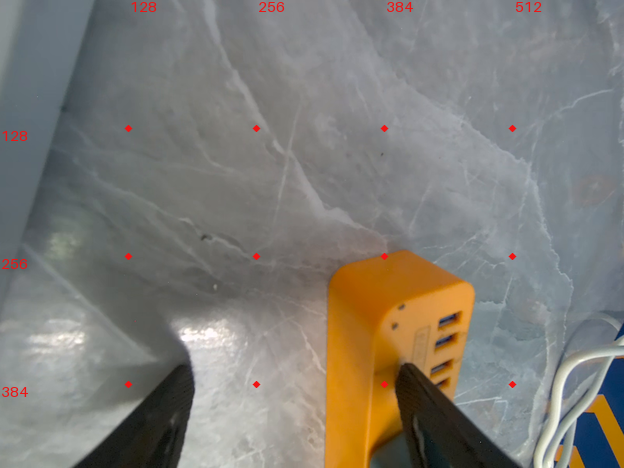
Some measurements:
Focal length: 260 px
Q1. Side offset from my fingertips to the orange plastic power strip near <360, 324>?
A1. Right: 22 millimetres

